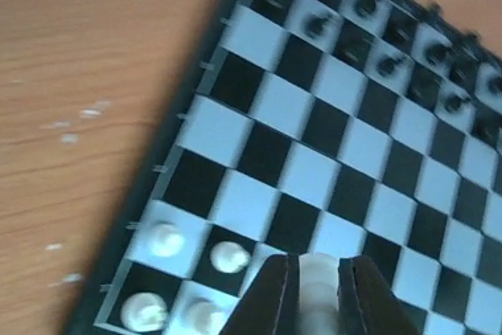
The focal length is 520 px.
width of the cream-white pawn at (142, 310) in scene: 2.2 cm
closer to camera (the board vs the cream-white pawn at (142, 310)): the cream-white pawn
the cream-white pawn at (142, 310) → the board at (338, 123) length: 15.6 cm
